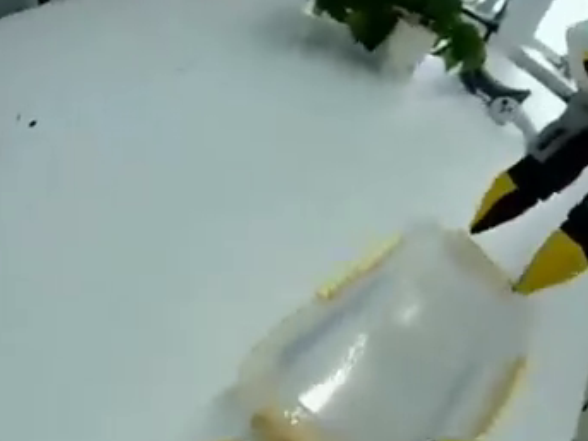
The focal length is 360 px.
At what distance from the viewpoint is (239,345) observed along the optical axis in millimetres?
218

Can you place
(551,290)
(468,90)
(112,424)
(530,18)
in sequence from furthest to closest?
(530,18) > (468,90) > (551,290) > (112,424)

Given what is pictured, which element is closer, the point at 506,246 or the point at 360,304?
the point at 360,304

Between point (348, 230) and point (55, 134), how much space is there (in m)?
0.309

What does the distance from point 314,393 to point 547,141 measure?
0.231 metres

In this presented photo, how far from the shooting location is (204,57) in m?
0.482

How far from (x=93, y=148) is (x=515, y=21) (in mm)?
5576

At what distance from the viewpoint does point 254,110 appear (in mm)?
406

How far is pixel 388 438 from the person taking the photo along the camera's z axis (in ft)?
0.639

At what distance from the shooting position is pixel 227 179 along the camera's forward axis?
1.039ft

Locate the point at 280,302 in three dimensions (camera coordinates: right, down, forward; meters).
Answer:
(-0.010, 0.056, 0.247)

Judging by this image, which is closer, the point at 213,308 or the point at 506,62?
the point at 213,308

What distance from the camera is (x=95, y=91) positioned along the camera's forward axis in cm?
37.0

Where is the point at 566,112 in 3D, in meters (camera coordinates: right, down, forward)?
(0.185, -0.085, 0.195)

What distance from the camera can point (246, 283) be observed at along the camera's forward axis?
250mm

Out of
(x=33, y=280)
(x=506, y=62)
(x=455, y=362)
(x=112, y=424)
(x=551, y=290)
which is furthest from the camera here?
(x=506, y=62)

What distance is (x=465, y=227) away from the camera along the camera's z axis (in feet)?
1.201

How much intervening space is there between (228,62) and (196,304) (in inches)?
15.02

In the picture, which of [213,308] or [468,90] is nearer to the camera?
[213,308]

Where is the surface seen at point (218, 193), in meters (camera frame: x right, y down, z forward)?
(-0.064, -0.024, 0.304)

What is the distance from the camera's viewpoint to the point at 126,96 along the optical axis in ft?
1.225

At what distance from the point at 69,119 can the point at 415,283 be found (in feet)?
1.260

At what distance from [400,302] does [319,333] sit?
0.076m
